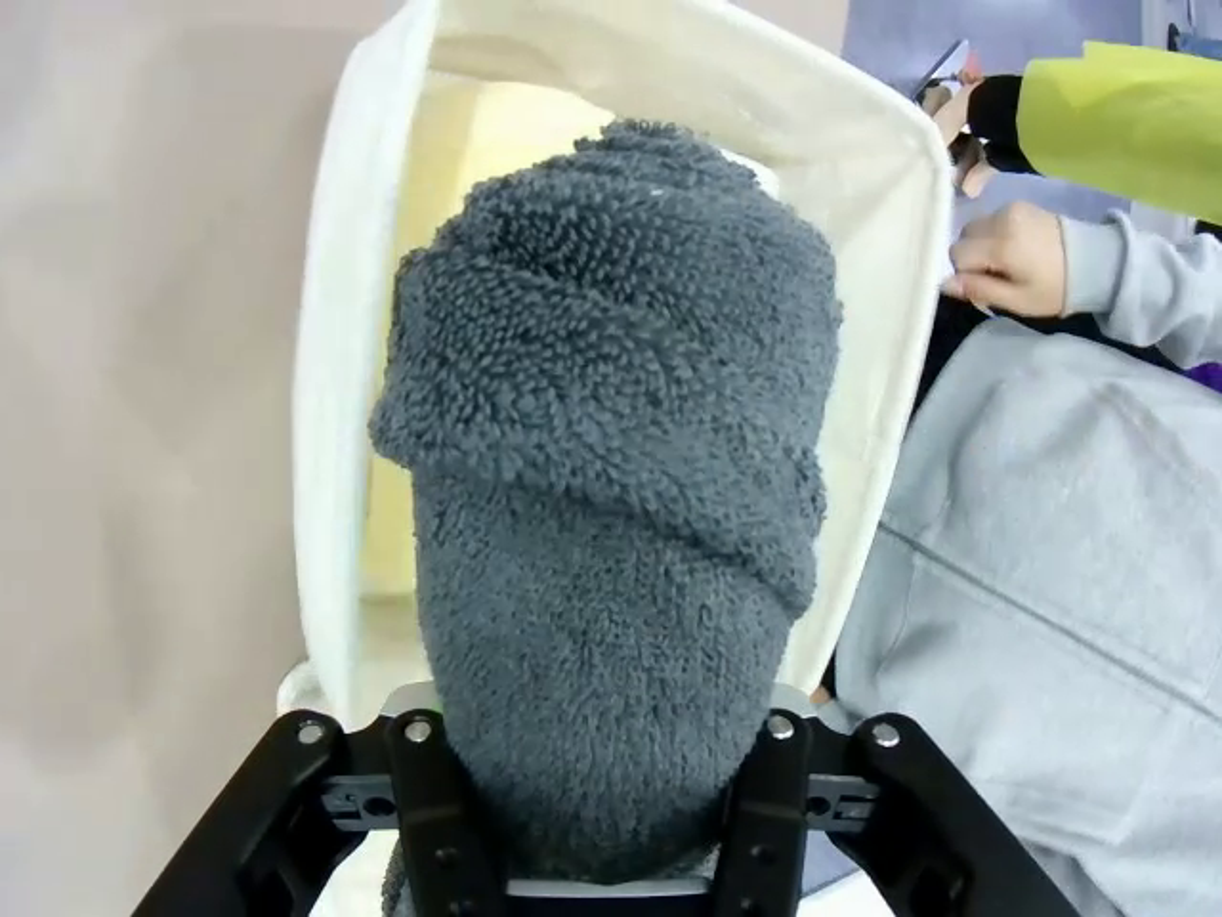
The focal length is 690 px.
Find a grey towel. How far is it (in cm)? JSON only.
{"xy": [611, 495], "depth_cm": 8.3}
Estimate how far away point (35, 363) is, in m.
0.22
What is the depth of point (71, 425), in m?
0.24
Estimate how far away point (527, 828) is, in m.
0.09
